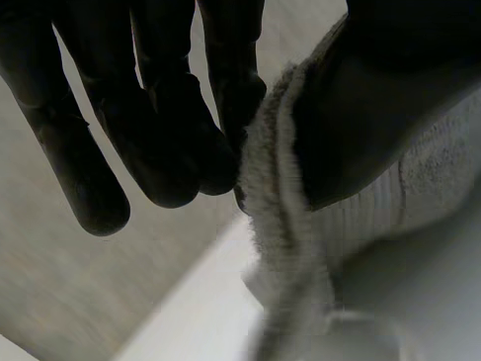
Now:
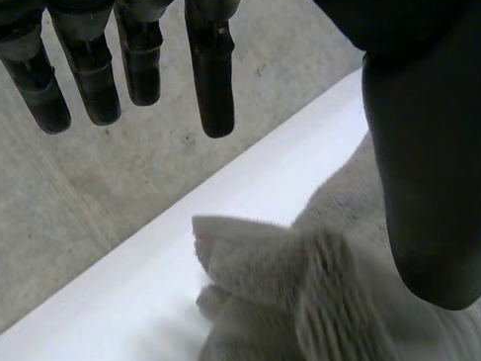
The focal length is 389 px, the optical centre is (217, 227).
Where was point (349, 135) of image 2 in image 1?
out of view
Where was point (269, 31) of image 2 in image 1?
out of view
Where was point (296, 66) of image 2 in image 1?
out of view
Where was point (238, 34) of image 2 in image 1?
out of view
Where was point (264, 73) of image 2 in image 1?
out of view
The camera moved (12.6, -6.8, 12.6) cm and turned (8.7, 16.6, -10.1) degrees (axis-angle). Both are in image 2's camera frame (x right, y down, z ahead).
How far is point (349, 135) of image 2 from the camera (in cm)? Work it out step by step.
Match in image 1: out of view, so can't triangulate
Estimated depth ≈ 55.0 cm
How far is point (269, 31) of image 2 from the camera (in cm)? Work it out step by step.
Match in image 1: out of view, so can't triangulate
Estimated depth ≈ 73.3 cm
